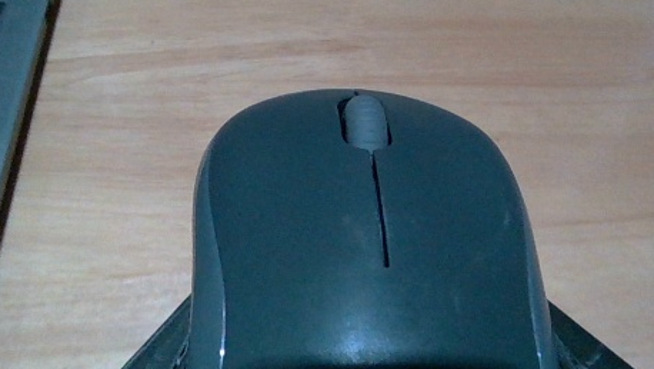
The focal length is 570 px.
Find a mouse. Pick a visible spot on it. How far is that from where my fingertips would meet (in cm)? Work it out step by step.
Where the fingertips would meet: at (356, 307), depth ≈ 10.0 cm
Mouse: at (373, 365), depth ≈ 7.0 cm
Forward = object depth - fingertip depth = 7.0 - 10.0 = -3.0 cm
Right of the fingertips ≈ 0.0 cm
Down from the fingertips ≈ 0.0 cm
Straight-line distance = sqrt(forward^2 + right^2 + down^2) = sqrt((-3.0)^2 + 0.0^2 + 0.0^2) = 3.0 cm
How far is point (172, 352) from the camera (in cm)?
7.7
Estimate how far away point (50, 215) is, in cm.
16.3
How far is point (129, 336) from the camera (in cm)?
14.2
